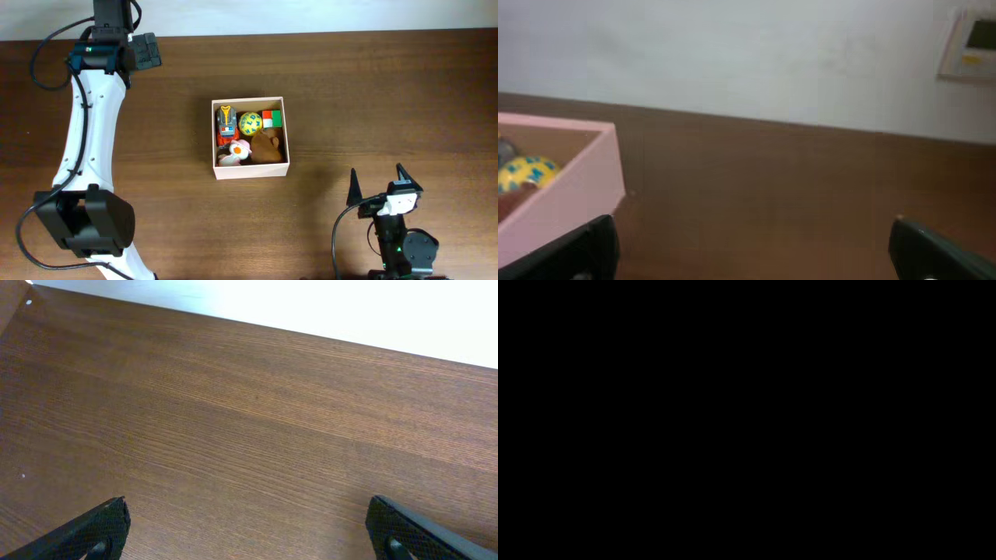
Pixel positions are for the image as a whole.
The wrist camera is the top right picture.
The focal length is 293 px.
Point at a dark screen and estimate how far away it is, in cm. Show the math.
Location: (985, 43)
Edges: (991, 49), (994, 21)
Size in the image = sqrt((994 - 991)^2 + (49 - 21)^2) = 28 px
Actual size ≈ 5.1 cm
Distance = focal length * actual size / size in the image = 293 * 5.1 / 28 = 53.4 cm
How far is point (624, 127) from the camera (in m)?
0.55
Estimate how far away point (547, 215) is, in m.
0.23
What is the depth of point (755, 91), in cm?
62.0
